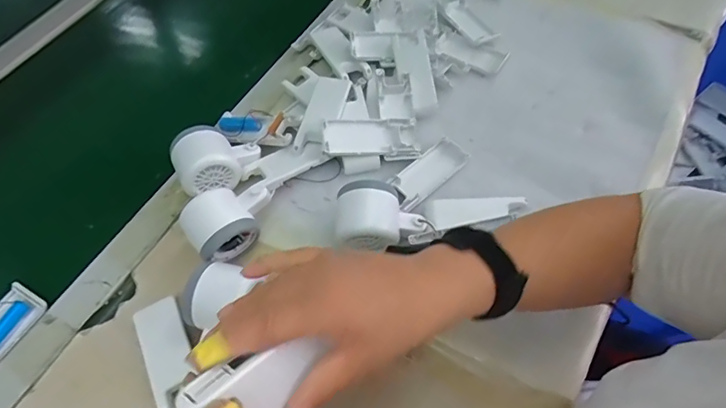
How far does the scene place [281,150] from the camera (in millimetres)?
485

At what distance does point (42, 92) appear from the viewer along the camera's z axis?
0.579 m

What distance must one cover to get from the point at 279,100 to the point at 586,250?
1.183 feet

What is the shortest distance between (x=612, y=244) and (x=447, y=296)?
0.446 ft

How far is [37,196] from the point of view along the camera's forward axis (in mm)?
593

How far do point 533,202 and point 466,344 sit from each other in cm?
15.5

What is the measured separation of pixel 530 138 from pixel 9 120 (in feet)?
2.027

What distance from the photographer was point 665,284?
0.302 m

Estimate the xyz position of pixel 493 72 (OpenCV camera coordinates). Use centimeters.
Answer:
(15.0, -15.2, 54.3)

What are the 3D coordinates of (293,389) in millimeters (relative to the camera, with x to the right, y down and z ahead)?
(-39, 104, 265)

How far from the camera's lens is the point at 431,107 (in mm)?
520

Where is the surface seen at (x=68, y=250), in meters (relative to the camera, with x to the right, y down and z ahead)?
(-0.374, 0.058, 0.599)

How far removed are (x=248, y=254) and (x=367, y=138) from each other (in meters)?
0.169

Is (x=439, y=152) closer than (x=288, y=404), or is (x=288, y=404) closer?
(x=288, y=404)

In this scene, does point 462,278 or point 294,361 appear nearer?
point 294,361

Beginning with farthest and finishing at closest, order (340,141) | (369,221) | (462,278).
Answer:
(340,141)
(369,221)
(462,278)

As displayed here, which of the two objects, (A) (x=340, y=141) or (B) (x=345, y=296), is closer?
(B) (x=345, y=296)

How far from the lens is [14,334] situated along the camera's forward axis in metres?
0.425

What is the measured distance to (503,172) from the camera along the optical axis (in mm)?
484

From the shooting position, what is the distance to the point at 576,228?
34.9 cm

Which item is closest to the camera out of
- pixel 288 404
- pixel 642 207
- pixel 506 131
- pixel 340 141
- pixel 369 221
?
pixel 288 404

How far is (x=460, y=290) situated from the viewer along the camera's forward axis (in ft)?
0.981

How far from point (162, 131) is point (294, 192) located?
0.749 ft
